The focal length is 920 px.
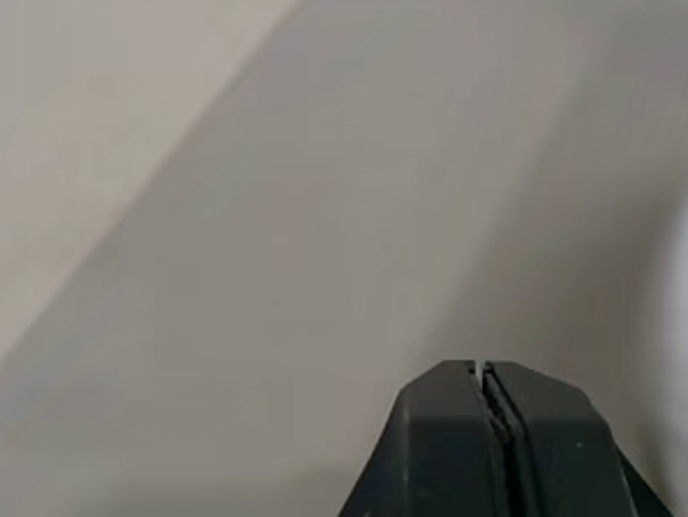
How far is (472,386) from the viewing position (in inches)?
3.16

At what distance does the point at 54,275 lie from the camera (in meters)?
0.213

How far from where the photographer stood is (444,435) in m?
0.071

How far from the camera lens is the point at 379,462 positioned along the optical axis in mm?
75

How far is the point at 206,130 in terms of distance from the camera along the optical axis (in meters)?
0.241

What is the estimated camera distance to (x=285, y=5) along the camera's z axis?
27.9 centimetres

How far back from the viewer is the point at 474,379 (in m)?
0.082

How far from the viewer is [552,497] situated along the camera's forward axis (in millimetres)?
63

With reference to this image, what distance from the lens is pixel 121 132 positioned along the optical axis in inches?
9.68
